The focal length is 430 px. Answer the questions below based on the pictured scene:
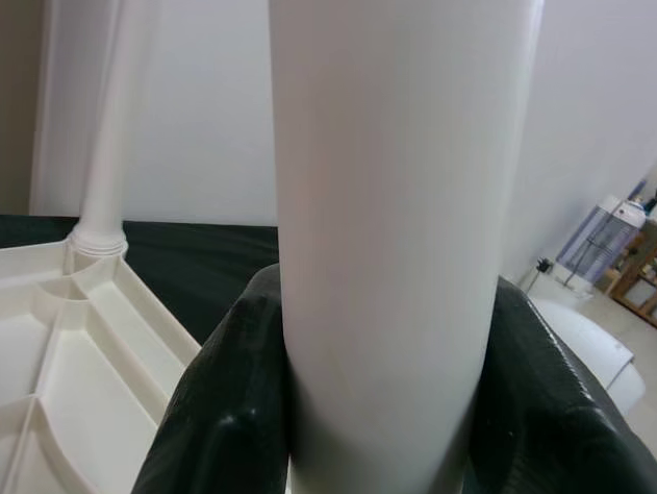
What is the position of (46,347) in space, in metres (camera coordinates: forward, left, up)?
(0.318, 0.213, -0.076)

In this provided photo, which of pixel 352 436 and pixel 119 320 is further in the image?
pixel 119 320

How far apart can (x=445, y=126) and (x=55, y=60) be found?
0.49m

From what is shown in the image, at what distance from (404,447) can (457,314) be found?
21mm

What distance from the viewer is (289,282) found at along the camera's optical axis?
6.0cm

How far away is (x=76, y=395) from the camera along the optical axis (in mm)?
299

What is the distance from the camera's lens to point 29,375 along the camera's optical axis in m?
0.30

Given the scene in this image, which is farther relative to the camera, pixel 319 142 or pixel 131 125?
pixel 131 125

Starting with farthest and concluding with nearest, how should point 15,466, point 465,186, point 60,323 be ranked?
point 60,323 > point 15,466 > point 465,186

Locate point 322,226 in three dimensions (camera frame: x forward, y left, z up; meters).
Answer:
(0.055, 0.001, 0.003)

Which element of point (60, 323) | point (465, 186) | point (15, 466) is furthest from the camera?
point (60, 323)

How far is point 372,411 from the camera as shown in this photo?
0.192ft

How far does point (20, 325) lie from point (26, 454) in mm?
104

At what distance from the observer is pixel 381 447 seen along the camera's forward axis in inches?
2.37

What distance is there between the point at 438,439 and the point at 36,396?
0.32 metres

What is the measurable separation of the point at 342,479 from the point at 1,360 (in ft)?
1.10

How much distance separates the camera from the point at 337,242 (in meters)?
0.05

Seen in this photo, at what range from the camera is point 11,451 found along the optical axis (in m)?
0.26

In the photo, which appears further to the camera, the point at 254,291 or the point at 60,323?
the point at 60,323

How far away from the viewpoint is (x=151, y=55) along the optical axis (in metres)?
0.40

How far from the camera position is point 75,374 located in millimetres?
311

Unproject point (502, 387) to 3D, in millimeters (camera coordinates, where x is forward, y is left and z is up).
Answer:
(56, -23, -19)

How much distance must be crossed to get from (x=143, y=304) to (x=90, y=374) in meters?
0.09
